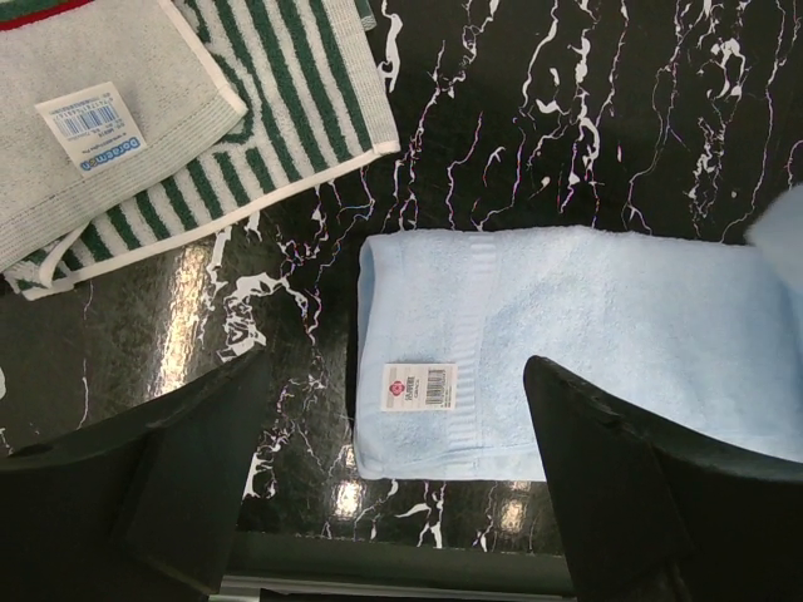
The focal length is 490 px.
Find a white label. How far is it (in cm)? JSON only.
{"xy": [90, 122], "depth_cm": 23.2}
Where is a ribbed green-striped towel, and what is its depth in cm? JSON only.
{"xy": [296, 59], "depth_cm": 27.4}
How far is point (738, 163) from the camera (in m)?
0.358
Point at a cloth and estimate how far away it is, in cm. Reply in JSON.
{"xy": [138, 44], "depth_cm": 24.5}
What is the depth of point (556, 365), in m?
0.131
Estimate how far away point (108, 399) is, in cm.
27.5
